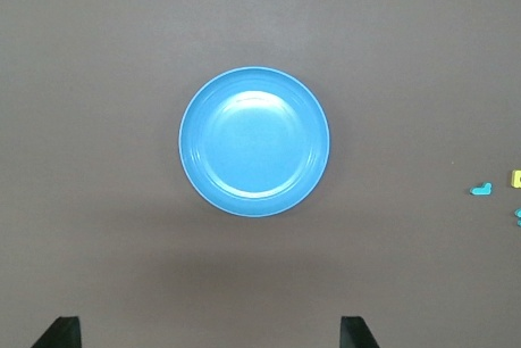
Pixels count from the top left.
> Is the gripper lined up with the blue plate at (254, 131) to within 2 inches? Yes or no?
No.
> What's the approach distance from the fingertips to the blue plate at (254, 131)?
17.0 inches.
